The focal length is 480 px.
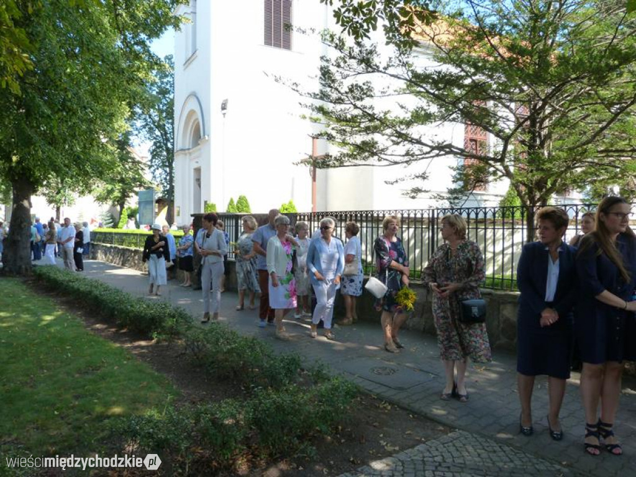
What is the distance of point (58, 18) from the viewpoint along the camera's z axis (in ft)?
28.2

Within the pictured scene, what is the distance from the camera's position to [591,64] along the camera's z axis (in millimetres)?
5480

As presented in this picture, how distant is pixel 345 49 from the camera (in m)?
7.59

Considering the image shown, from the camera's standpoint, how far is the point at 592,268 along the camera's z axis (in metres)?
3.87

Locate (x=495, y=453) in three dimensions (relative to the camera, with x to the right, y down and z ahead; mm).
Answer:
(1427, 1731, 3895)

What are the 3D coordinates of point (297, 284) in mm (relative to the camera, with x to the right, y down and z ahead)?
(-398, 874, 9266)

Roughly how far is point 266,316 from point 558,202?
20.7 feet

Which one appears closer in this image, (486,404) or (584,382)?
(584,382)

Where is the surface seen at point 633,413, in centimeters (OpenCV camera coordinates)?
(307, 171, 471)

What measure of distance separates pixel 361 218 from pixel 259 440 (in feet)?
20.3

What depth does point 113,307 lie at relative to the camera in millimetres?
8297

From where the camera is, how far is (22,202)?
15.6 meters

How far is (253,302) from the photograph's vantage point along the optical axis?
10.7 metres

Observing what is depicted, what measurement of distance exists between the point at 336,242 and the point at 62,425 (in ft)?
14.8

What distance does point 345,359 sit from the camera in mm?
6445

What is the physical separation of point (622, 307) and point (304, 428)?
2687mm

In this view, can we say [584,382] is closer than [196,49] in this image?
Yes

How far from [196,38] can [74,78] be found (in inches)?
682

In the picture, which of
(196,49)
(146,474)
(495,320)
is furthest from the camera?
(196,49)

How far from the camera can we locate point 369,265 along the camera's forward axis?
994 cm

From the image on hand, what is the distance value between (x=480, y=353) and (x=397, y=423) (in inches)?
43.3

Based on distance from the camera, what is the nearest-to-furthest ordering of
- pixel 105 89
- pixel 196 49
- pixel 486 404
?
pixel 486 404 < pixel 105 89 < pixel 196 49

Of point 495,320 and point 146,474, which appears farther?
point 495,320
